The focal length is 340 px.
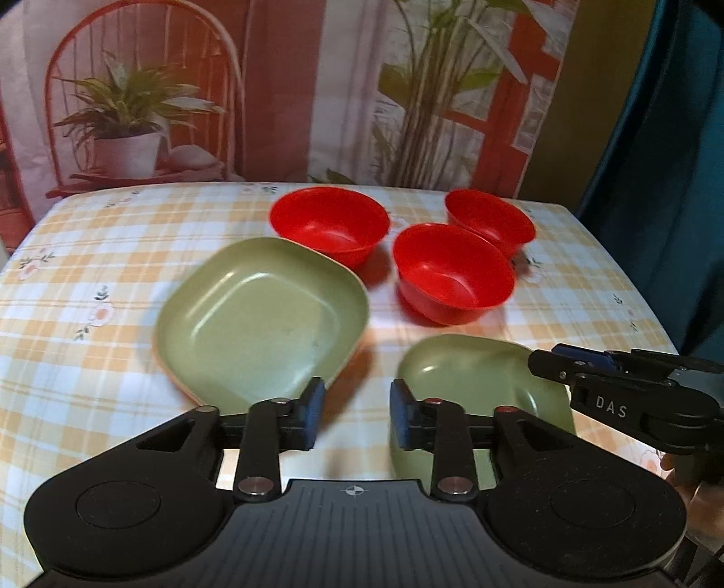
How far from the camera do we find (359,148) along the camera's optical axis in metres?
0.531

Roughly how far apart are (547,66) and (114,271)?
0.709 meters

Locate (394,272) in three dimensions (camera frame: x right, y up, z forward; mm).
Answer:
(42, 34, 356)

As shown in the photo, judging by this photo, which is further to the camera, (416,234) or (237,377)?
(416,234)

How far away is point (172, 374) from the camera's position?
206 millimetres

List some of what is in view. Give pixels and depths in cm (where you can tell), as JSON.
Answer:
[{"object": "dark teal curtain", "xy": [679, 181]}, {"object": "smaller green plate", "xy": [471, 380], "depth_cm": 25.3}, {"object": "large green plate", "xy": [254, 317], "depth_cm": 27.5}]

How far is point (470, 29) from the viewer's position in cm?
36.4

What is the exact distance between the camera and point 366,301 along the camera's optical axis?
0.830 ft

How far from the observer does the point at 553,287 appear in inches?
14.90

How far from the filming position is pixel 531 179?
0.579 m

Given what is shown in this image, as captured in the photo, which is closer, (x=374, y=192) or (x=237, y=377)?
(x=237, y=377)

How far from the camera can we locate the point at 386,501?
2.18 inches

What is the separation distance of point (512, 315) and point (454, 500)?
0.318 metres

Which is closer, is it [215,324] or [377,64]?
[215,324]

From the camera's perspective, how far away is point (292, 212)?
0.348 metres

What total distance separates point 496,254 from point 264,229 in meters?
0.262

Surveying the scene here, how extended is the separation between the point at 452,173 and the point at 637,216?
36.6 cm

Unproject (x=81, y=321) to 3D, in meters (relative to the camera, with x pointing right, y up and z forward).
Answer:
(-0.271, -0.017, 0.255)
